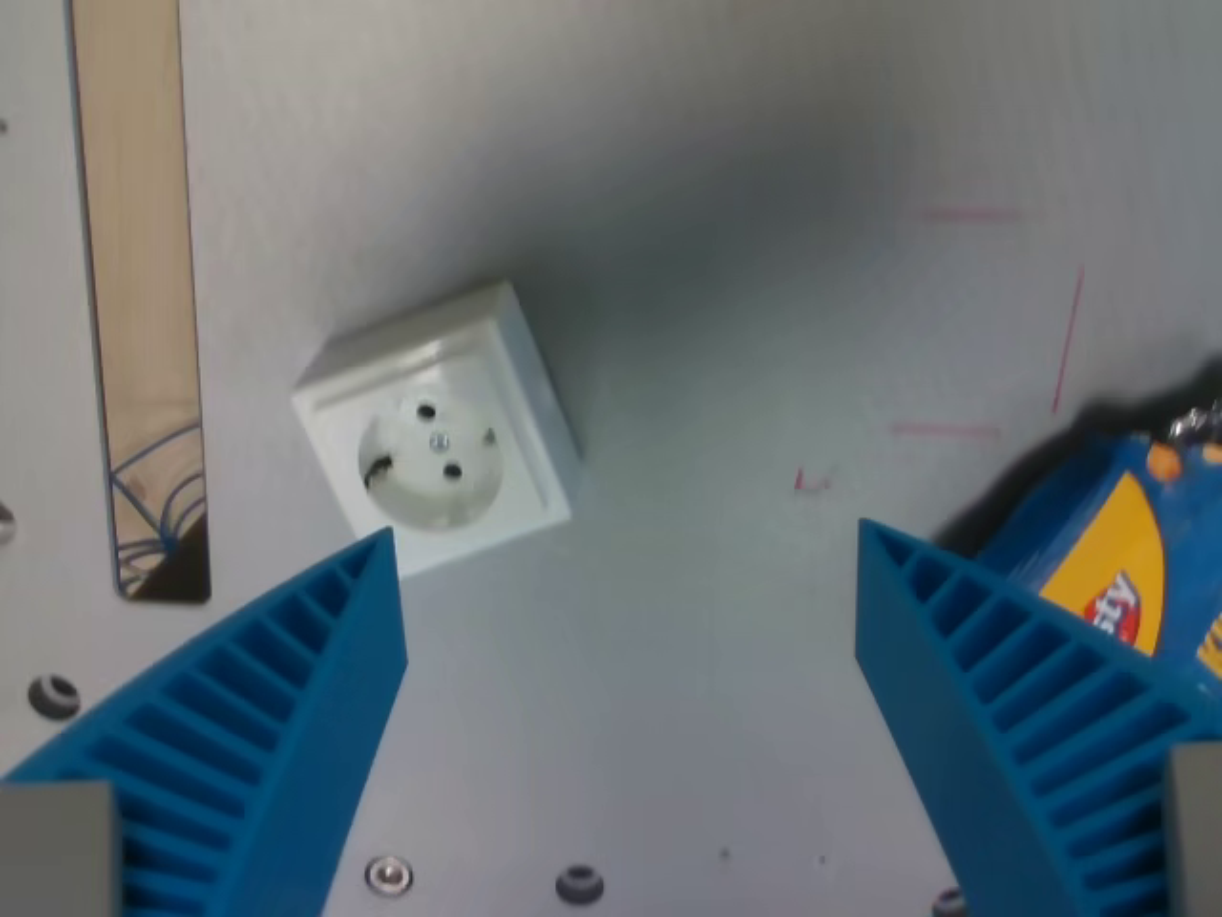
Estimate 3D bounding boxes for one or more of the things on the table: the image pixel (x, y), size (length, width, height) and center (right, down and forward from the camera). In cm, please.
- white power socket: [443, 426], [6.4, 6.3, 5.1], [-4.8, -1.1, 33.9] cm

